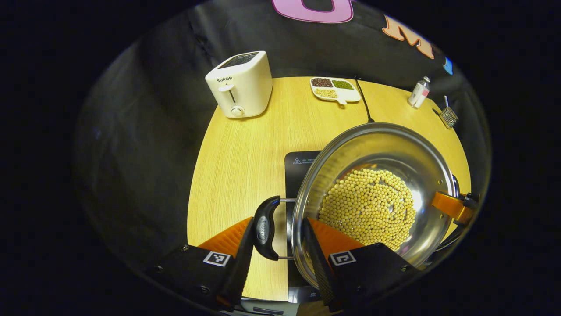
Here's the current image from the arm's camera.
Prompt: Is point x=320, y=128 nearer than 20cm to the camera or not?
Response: No

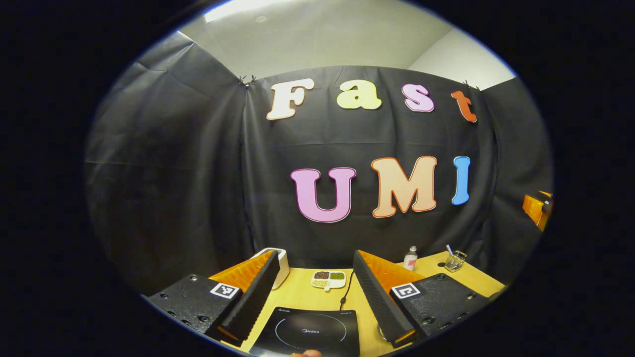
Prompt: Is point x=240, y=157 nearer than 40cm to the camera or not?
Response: No

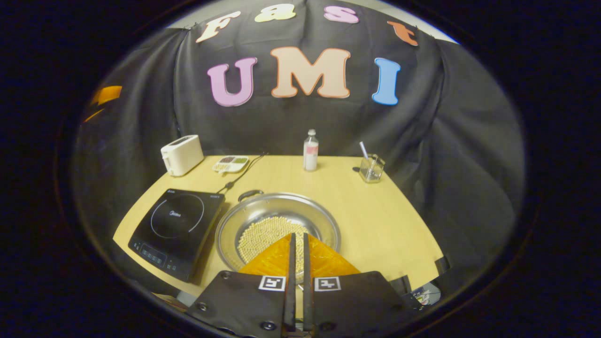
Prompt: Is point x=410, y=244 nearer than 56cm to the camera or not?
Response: Yes

